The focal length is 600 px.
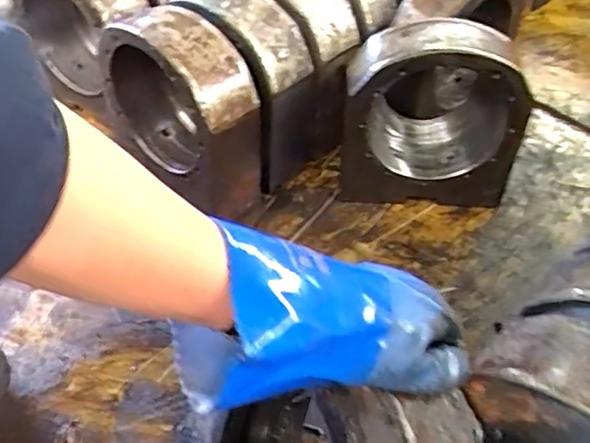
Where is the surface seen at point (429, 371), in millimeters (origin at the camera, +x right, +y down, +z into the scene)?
(86, 96, 385)

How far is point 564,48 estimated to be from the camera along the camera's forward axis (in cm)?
112.9

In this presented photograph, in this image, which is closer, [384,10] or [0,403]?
[0,403]

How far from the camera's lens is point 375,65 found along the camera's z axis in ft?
2.375

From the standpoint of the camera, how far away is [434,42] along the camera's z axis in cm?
69.9

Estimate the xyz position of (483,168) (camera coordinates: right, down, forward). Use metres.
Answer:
(0.248, -0.070, 0.788)

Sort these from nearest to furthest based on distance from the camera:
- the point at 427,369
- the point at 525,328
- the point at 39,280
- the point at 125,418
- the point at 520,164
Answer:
the point at 39,280, the point at 427,369, the point at 525,328, the point at 125,418, the point at 520,164

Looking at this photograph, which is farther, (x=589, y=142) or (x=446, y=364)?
(x=589, y=142)

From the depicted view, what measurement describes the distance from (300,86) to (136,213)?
1.680 ft

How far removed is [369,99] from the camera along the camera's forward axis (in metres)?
0.729

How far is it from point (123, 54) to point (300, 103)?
24.9cm

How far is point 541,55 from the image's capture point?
3.673ft

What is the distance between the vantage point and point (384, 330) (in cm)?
37.3

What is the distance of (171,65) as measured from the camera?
682 millimetres

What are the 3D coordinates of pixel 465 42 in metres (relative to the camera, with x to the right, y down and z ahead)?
(0.199, -0.210, 0.701)

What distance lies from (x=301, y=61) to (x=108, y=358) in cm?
43.1

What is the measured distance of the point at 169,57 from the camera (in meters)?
0.681

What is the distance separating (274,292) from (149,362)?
384 millimetres

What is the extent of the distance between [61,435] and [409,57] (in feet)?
1.824

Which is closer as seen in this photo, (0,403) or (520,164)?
(0,403)

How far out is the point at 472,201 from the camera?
2.714 ft

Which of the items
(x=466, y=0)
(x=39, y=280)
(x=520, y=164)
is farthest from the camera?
(x=520, y=164)

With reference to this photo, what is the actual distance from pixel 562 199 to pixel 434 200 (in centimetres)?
18.8
